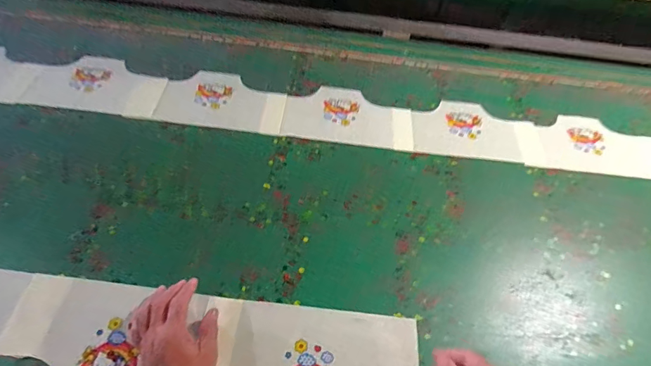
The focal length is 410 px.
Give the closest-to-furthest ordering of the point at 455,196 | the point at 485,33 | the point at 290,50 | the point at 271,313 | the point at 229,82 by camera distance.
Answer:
1. the point at 271,313
2. the point at 455,196
3. the point at 229,82
4. the point at 290,50
5. the point at 485,33

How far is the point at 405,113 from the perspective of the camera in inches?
35.51

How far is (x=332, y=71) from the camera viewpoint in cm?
96.1

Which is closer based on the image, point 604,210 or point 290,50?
point 604,210

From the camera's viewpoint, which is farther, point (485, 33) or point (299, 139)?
point (485, 33)

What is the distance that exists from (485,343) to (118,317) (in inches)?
21.62

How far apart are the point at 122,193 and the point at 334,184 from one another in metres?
0.379

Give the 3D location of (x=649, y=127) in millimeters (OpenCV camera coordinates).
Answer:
(746, -127, 935)

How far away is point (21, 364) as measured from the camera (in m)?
0.558

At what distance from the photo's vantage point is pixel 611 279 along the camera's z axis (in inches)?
27.36

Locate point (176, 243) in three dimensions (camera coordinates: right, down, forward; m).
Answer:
(-0.245, 0.100, 0.670)

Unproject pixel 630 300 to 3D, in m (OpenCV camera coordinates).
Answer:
(0.507, 0.194, 0.674)

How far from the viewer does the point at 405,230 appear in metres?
0.725

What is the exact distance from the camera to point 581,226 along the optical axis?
75.8 centimetres

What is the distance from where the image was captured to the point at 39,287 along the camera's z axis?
0.596 meters

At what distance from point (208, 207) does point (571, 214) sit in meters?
0.672

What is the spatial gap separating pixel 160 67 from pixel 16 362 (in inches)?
23.81

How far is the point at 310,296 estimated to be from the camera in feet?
2.118

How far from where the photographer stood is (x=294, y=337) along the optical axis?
60.1cm

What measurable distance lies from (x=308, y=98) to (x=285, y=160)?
0.179 m

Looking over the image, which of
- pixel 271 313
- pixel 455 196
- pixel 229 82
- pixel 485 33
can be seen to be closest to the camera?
pixel 271 313

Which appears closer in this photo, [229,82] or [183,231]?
[183,231]

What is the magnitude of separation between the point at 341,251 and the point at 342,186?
13.9 centimetres
